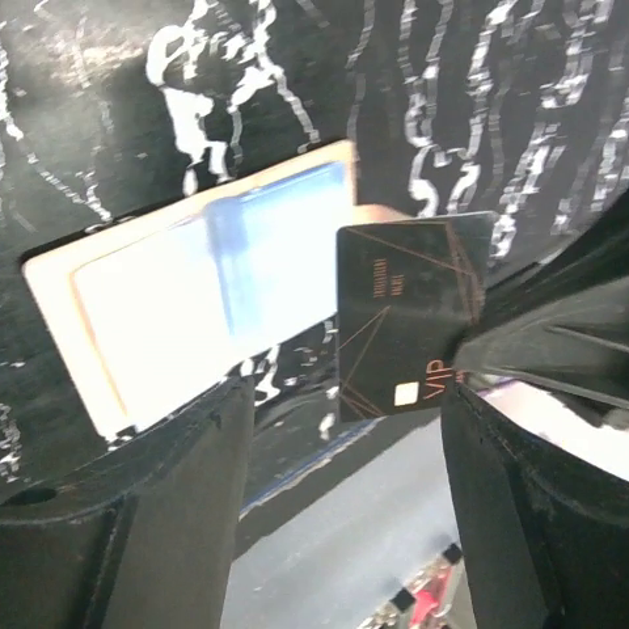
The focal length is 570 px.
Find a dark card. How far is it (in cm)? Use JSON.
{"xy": [410, 262], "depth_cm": 18.6}
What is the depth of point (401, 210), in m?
0.345
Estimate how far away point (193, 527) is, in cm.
9.6
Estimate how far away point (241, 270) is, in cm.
27.1
